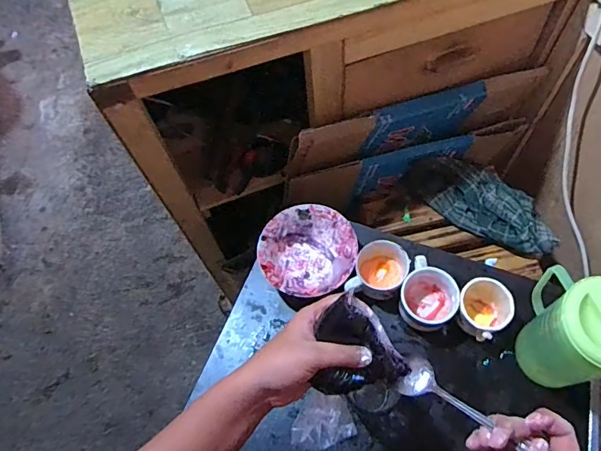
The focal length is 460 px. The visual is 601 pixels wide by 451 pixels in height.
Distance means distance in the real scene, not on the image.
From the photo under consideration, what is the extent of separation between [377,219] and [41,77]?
6.029ft

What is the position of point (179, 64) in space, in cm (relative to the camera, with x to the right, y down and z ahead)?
(-15.0, -20.5, 59.2)

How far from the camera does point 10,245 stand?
5.830 feet

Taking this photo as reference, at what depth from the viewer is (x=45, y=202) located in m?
1.873

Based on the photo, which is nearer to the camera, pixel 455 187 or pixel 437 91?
pixel 437 91

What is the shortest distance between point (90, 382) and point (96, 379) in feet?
0.072

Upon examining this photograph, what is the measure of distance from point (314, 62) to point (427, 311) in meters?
0.421

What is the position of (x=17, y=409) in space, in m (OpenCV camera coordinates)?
(-0.872, 0.573, 1.558)

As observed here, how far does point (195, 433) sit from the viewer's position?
42.4cm

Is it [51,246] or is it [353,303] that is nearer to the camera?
[353,303]

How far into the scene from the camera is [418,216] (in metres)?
0.928

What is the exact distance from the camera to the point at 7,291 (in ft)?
5.585

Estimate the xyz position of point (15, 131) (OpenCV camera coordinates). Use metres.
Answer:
(-1.142, -0.386, 1.989)

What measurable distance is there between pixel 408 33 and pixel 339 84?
130 mm

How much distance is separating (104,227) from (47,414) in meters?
0.634

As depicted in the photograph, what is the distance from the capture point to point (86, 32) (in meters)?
0.629

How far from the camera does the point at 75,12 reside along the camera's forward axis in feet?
2.127

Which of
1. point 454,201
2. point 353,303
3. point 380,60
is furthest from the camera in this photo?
point 454,201

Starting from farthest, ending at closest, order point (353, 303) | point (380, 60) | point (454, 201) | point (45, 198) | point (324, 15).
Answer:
1. point (45, 198)
2. point (454, 201)
3. point (380, 60)
4. point (324, 15)
5. point (353, 303)

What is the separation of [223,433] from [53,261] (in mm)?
1535

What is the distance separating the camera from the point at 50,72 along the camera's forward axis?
6.956 ft

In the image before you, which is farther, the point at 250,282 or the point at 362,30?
the point at 250,282

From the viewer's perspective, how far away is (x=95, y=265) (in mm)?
1711
